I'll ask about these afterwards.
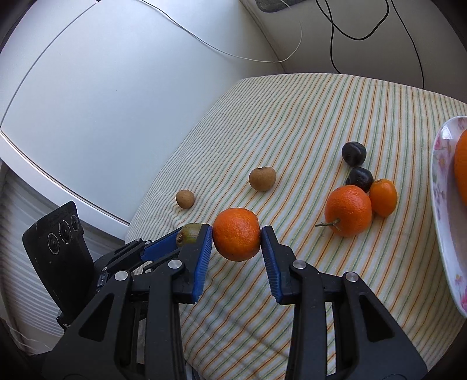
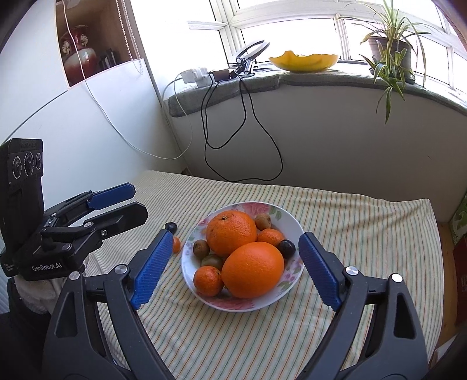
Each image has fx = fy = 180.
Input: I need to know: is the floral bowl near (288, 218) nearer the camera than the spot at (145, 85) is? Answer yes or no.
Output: Yes.
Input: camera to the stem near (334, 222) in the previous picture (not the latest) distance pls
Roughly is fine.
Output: 0.11 metres.
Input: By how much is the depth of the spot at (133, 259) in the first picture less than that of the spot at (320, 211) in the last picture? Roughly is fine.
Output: 0.12 metres.
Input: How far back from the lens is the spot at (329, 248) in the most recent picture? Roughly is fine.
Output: 0.23 metres.
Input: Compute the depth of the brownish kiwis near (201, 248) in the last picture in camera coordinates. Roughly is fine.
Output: 0.24 metres.
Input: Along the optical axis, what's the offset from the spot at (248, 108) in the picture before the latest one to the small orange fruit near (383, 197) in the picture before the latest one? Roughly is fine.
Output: -0.19 metres.
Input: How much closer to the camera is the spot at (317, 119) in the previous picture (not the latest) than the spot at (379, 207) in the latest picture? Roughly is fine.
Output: 0.05 metres.
